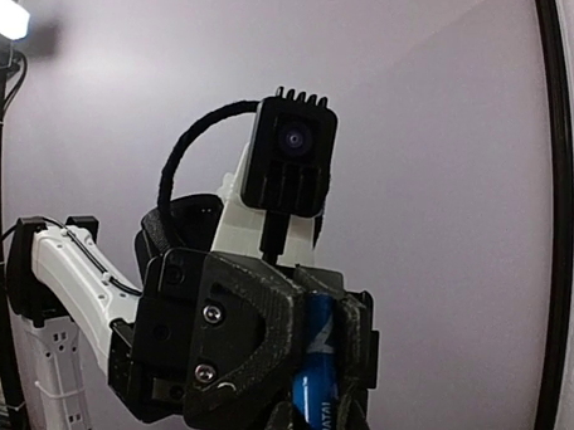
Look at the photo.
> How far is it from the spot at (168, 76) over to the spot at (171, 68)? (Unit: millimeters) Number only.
14
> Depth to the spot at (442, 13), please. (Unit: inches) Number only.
25.5
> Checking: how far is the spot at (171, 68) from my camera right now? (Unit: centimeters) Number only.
65.7
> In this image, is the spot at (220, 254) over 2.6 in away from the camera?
Yep
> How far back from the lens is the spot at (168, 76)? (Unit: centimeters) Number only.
65.7
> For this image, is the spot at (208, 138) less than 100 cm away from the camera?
Yep
